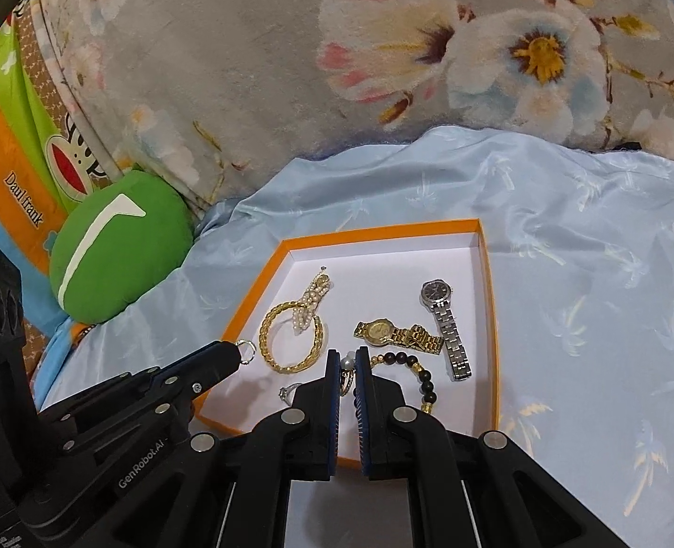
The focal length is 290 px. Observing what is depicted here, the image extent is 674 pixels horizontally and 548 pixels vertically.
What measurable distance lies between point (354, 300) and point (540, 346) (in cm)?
15.9

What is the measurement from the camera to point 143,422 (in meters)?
0.074

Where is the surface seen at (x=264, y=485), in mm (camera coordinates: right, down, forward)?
(-16, 45, 49)

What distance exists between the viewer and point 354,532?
0.372 feet

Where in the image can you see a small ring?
[289, 391]

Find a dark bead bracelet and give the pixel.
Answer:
(421, 372)

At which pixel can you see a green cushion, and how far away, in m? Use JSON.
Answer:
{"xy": [119, 253], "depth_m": 0.419}

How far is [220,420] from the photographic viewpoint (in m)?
0.202

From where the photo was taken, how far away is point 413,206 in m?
0.297

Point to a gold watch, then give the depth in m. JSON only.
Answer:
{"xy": [395, 333], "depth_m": 0.207}

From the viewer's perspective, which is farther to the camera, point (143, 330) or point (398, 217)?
point (143, 330)

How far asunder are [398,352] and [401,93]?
29.6 cm

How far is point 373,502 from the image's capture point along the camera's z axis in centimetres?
12.5

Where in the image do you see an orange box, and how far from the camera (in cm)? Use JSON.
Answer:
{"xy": [384, 234], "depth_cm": 27.6}

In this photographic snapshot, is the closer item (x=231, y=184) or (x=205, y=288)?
(x=205, y=288)

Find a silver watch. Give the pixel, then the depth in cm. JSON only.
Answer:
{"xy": [445, 324], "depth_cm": 19.6}

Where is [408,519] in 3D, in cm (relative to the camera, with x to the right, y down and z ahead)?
(3.7, 13.1, 11.2)

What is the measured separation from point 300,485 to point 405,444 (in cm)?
12.3

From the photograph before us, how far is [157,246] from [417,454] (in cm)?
53.0

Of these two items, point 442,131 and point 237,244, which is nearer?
point 442,131

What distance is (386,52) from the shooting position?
25.7 cm

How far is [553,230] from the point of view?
0.686 feet

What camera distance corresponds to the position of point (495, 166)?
10.13 inches
